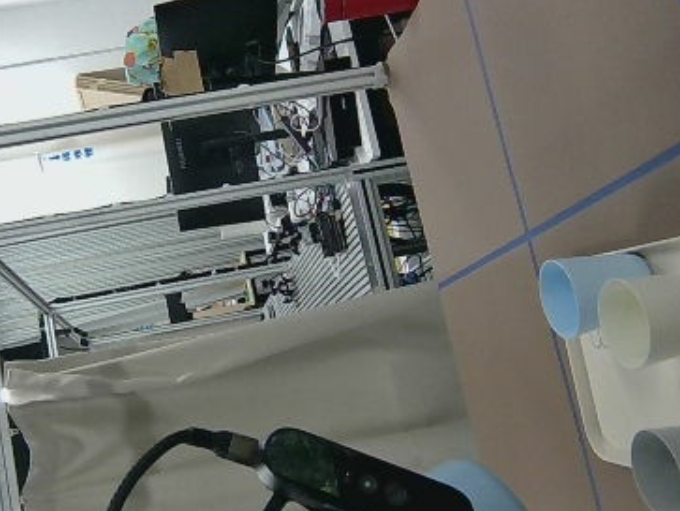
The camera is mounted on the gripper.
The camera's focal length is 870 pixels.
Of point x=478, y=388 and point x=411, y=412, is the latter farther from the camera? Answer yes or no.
yes
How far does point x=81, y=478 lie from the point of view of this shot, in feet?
around 6.2 feet
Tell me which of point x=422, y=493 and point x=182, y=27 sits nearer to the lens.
point x=422, y=493
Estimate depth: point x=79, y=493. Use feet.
around 6.2 feet
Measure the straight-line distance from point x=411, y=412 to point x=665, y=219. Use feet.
around 4.2 feet
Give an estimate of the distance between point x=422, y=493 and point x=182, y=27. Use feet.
around 6.5 feet
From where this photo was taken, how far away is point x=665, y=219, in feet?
around 2.6 feet
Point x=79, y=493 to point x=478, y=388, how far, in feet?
around 3.3 feet
